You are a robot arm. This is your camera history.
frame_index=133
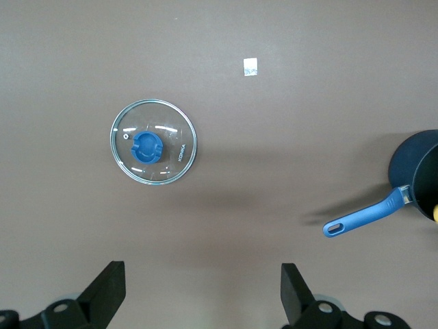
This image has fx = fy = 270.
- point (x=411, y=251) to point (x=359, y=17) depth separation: 12.0 cm
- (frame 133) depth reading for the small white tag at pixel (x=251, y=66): 49.4 cm
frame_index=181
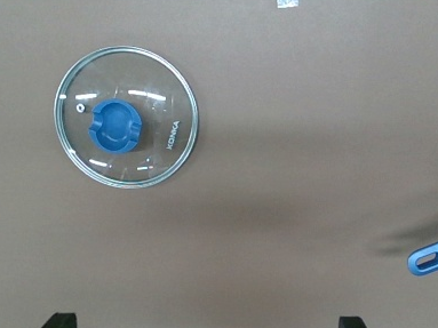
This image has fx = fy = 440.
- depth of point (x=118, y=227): 58.0 cm
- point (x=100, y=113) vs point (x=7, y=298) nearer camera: point (x=100, y=113)
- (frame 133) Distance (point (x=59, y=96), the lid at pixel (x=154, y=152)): 21.9 cm
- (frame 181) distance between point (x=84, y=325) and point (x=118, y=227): 15.7 cm
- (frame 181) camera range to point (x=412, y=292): 58.4 cm
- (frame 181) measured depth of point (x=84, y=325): 62.3 cm
